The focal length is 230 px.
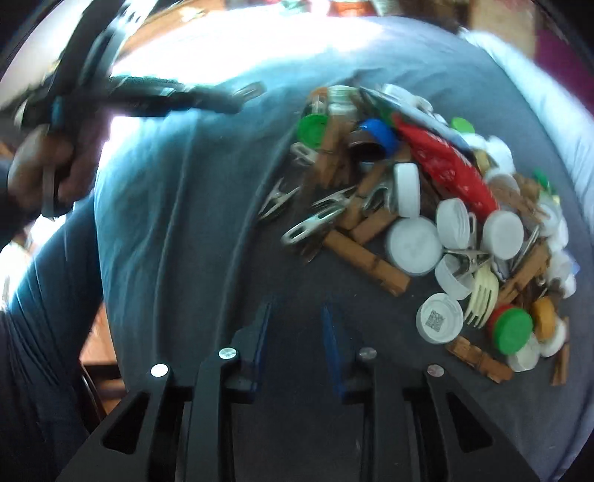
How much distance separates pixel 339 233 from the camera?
144mm

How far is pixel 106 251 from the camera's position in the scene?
0.599ft

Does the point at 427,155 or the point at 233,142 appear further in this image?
the point at 233,142

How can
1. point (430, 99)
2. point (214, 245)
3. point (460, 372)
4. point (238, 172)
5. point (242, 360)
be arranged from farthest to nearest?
1. point (430, 99)
2. point (238, 172)
3. point (214, 245)
4. point (460, 372)
5. point (242, 360)

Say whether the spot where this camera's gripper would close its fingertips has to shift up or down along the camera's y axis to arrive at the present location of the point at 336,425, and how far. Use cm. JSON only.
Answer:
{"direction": "down", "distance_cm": 6.4}

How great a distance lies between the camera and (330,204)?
14.9 centimetres

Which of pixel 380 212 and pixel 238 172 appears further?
pixel 238 172

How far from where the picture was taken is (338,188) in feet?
0.499

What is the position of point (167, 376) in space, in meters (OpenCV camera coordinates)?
(-0.046, 0.044, 0.062)

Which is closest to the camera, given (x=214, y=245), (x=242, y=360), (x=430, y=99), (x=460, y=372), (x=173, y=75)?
(x=242, y=360)

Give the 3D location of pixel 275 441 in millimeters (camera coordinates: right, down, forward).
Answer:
(-13, 115, 101)

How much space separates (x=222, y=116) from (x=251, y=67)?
18.6cm

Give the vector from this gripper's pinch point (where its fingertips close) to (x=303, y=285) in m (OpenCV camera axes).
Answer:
(0.003, -0.015, 0.011)

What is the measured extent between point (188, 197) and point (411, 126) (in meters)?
0.185

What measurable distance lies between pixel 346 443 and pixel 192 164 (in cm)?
25.9

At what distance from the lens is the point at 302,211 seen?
0.153 m

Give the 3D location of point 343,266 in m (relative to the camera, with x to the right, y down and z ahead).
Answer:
(0.029, 0.010, 0.141)

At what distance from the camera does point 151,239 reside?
168 millimetres

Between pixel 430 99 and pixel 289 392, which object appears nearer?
pixel 289 392

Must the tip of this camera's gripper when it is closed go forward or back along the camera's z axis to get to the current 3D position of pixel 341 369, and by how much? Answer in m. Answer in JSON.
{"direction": "back", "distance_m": 0.056}

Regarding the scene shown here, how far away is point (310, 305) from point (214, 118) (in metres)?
0.243

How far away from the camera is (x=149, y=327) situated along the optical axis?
0.461 ft

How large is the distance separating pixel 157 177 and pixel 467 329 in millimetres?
296

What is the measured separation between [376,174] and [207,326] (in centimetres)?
14.9

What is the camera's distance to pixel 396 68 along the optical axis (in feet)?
0.869

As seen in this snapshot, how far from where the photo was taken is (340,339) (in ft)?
0.294

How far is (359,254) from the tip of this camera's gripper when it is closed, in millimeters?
50
